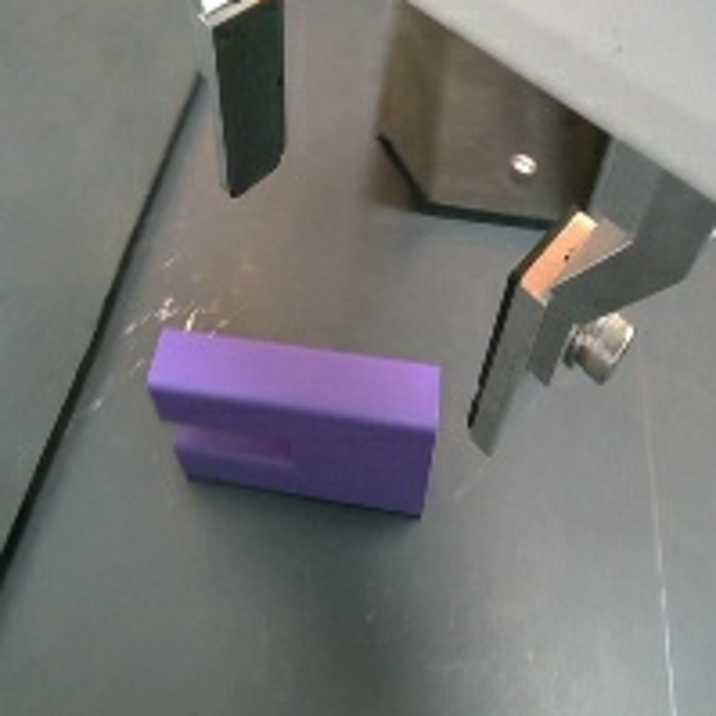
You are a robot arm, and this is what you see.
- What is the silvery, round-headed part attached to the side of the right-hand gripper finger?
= A metal screw
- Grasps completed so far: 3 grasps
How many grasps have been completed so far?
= So far, 3 grasps have been completed.
- In this picture, how far from the camera is pixel [199, 228]? Measure in m. A rough figure will do. Leave out the unit.
= 0.30
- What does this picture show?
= A purple block with a slot in one end sits on a dark grey surface between the two metal fingers of a gripper.
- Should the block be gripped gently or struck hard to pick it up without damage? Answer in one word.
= Gently
- Find the real distance, not the image one, between pixel [37, 534] and pixel [437, 447]. Measure in m. A rough figure will do. Leave out the unit.
= 0.17
- Tell me the distance between the point @ [494, 149] and pixel [199, 228]. Measure in m. A rough figure will do. Leave out the unit.
= 0.16
- how far away is pixel [26, 26] from the camera in this shot
Measure in m. A rough figure will do. Leave out the unit.
= 0.27
